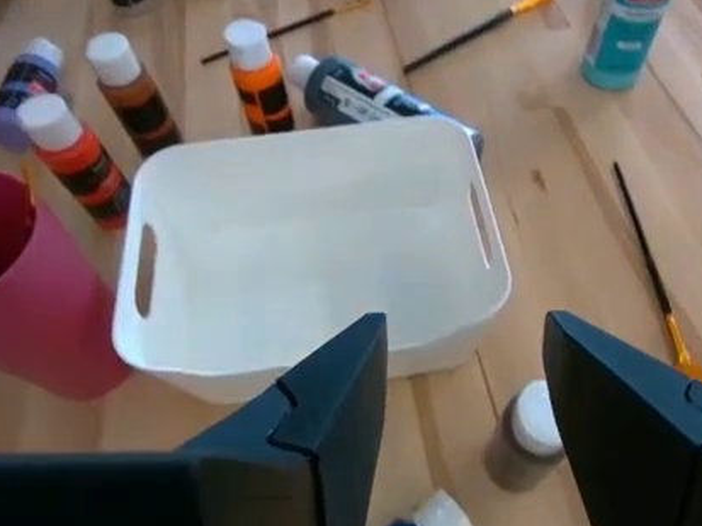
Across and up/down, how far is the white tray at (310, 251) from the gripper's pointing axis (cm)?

Left by 9.0 centimeters and down by 8.1 centimeters.

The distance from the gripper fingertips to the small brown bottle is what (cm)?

Roughly 12.8 centimeters.

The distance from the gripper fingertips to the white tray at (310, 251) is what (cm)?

Roughly 28.3 centimeters.

